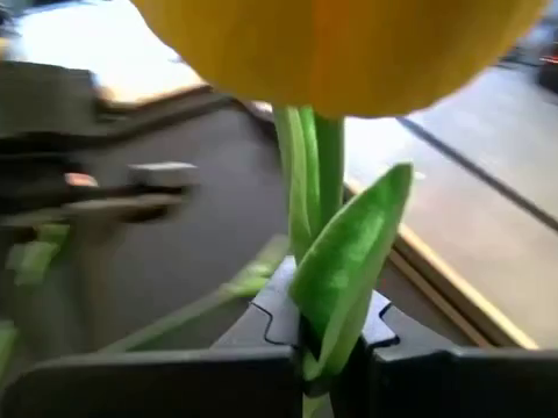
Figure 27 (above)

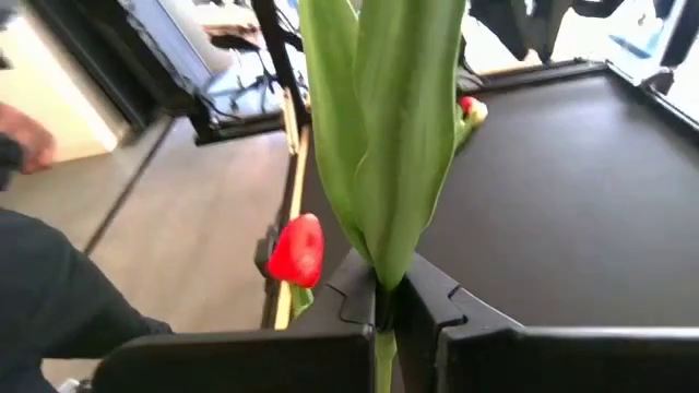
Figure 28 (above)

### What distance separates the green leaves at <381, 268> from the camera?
Maybe 0.08 metres.

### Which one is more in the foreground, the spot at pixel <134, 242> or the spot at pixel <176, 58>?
The spot at pixel <134, 242> is closer to the camera.

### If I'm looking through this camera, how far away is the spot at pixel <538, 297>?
Roughly 0.46 metres from the viewpoint.

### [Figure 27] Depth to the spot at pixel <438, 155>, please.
About 2.03 metres.

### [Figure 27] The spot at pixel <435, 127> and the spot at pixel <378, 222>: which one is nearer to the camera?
The spot at pixel <378, 222> is closer.

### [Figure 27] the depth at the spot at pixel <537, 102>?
Roughly 2.38 metres.

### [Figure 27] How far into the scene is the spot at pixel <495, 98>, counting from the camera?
2.42 metres.

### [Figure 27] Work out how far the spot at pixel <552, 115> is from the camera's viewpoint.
The depth is 2.28 metres.

